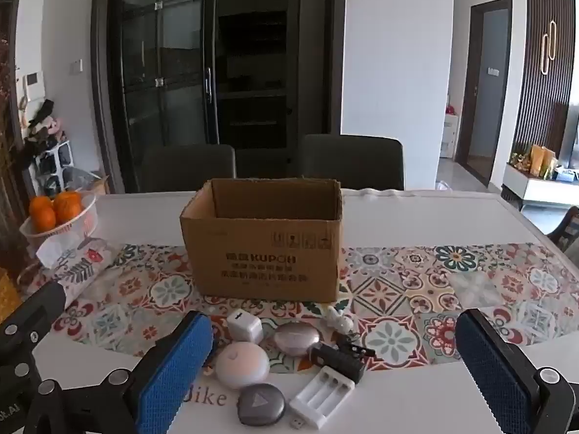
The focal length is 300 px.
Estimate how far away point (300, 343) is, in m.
0.374
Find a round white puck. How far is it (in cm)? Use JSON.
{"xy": [242, 364], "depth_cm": 32.8}
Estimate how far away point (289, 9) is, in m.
1.434
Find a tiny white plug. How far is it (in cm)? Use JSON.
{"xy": [298, 423], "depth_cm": 29.4}
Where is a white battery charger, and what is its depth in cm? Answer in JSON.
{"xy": [323, 396], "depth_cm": 32.2}
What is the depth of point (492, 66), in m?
3.049
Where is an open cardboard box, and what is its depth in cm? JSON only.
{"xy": [265, 262], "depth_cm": 42.8}
